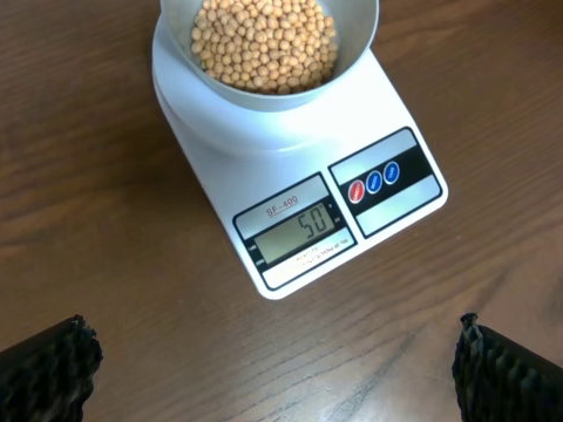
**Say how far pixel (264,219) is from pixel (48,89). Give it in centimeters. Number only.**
18.5

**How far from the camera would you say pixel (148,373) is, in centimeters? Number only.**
24.6

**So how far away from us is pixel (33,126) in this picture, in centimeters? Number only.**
26.7

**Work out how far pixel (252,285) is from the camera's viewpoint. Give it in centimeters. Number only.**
26.1

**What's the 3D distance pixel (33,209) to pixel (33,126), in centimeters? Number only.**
6.0

